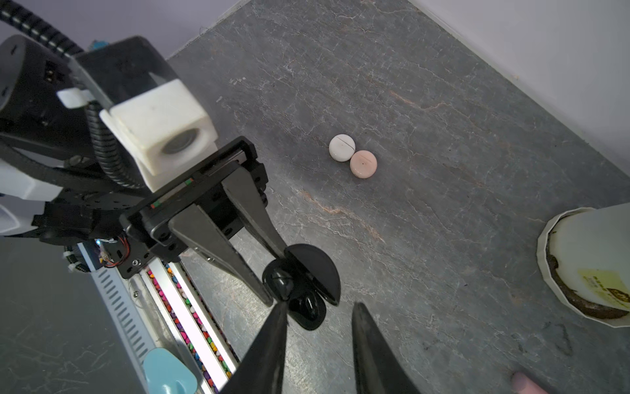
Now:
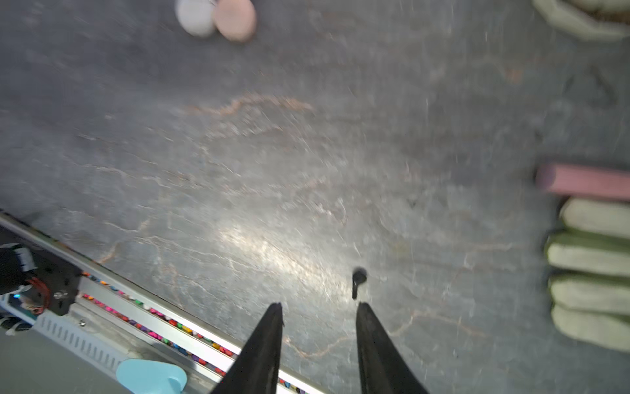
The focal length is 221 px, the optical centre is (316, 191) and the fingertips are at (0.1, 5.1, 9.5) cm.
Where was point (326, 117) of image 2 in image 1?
[391, 254]
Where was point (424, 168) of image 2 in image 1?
[442, 327]
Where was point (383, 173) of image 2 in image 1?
[414, 313]
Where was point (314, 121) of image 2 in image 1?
[382, 252]
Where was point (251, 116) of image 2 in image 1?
[343, 223]
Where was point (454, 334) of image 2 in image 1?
out of view
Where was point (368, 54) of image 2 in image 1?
[433, 233]
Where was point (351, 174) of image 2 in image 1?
[392, 301]
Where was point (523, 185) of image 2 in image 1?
[503, 377]
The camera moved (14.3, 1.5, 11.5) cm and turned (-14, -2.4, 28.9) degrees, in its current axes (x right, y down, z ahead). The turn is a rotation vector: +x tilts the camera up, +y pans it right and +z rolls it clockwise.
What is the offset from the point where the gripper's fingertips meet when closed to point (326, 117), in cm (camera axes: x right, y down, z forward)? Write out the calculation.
Same point in image 1: (391, 254)
Lens distortion: small
Without the rotation = (391, 254) rotated by (14, 2.4, -28.9) degrees = (408, 155)
Disparity in x = 408 - 326 = 82 px
Pixels from centre = 408 - 316 = 92 px
Depth = (focal length * move right - pixels from centre * move ahead) / disparity = (221 * 14.3 - 92 * 11.5) / 82 = (3160.3 - 1058) / 82 = 2102.3 / 82 = 25.6 cm
Right of the camera: about 1.2 cm
Down from the camera: about -8.1 cm
Offset = (right, down, depth) - fingertips = (1.2, -8.1, 25.6) - (0.1, 5.1, 9.5) = (1.1, -13.2, 16.1) cm
If I closed now, would that point be between the fingertips? no
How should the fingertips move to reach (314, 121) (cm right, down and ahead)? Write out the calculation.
Same point in image 1: (382, 252)
Lens distortion: small
Without the rotation = (382, 252) rotated by (14, 2.4, -28.9) degrees = (399, 158)
Disparity in x = 399 - 314 = 85 px
Pixels from centre = 399 - 316 = 83 px
Depth = (focal length * move right - pixels from centre * move ahead) / disparity = (221 * 14.3 - 83 * 11.5) / 85 = (3160.3 - 954.5) / 85 = 2205.8 / 85 = 26.0 cm
Right of the camera: about -0.2 cm
Down from the camera: about -7.7 cm
Offset = (right, down, depth) - fingertips = (-0.2, -7.7, 26.0) - (0.1, 5.1, 9.5) = (-0.3, -12.8, 16.5) cm
If I closed now, would that point be between the fingertips? no
